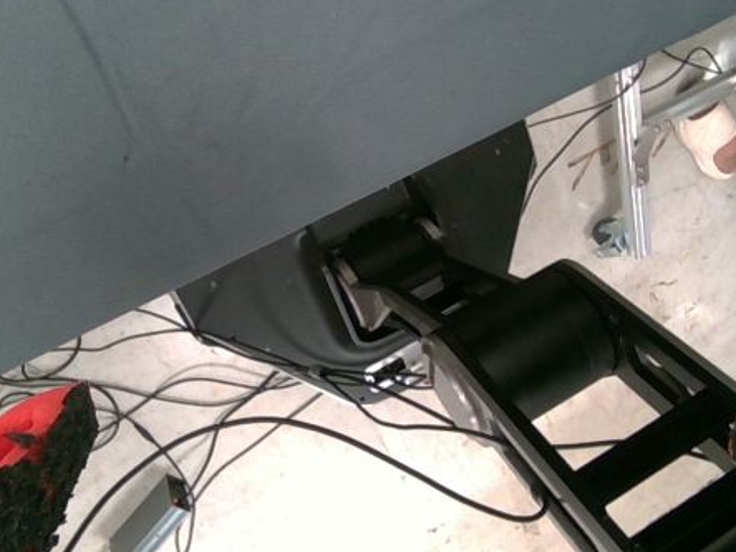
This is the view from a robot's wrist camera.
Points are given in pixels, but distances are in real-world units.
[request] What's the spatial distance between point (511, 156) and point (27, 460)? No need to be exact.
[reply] about 105 cm
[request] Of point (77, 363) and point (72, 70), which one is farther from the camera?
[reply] point (77, 363)
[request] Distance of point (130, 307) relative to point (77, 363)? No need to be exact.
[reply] about 94 cm
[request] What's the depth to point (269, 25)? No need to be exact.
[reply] about 27 cm
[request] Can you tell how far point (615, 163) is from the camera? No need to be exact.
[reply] about 148 cm
